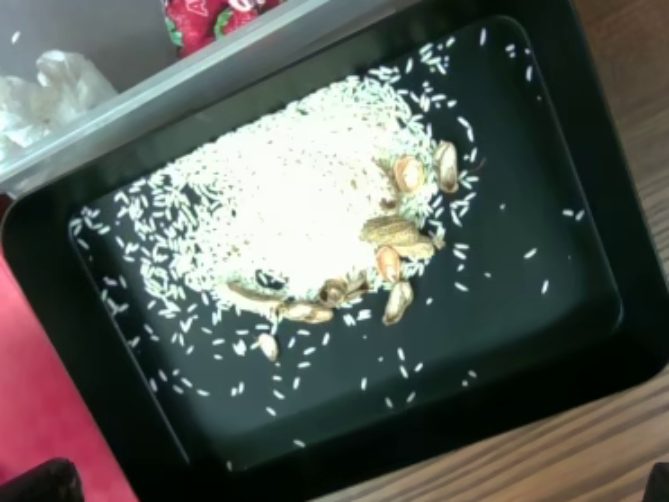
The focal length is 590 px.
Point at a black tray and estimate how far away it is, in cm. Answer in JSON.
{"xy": [560, 348], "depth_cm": 29.6}
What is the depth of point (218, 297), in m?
0.302
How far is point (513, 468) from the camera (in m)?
0.314
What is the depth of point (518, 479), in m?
0.315
